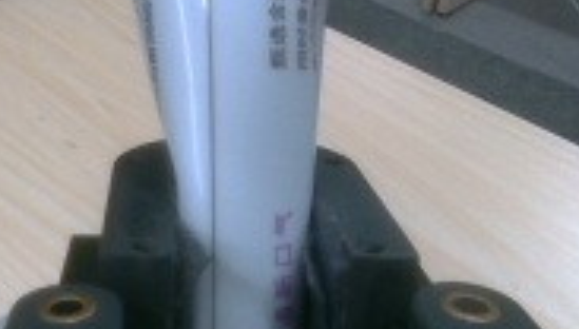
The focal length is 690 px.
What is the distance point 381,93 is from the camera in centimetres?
43.1

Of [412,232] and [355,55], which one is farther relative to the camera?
[355,55]

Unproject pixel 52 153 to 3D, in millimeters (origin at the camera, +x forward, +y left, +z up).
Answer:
(368, 132, 6)

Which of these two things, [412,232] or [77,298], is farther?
[412,232]

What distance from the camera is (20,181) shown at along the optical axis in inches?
13.73

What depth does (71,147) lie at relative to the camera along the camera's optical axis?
37.2 cm

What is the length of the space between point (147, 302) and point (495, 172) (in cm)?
33.9

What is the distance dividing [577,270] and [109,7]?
34.0cm

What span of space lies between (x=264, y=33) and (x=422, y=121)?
35.0cm

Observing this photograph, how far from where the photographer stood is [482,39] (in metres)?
1.609

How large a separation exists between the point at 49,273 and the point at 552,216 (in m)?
0.245

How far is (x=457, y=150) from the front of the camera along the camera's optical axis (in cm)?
39.6

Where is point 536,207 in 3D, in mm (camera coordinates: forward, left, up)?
(368, -119, -21)

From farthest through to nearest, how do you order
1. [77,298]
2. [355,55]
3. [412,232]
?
[355,55] > [412,232] > [77,298]

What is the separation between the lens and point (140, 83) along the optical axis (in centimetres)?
42.2

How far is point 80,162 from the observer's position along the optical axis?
1.194 ft

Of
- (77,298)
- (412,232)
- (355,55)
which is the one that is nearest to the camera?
(77,298)

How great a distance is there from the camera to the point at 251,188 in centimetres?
7.4

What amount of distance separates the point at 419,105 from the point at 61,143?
0.686 feet

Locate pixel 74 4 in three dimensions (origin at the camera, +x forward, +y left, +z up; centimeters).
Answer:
(48.7, 15.8, 11.8)

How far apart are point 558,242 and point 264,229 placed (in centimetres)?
30.6

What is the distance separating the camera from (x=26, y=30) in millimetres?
459
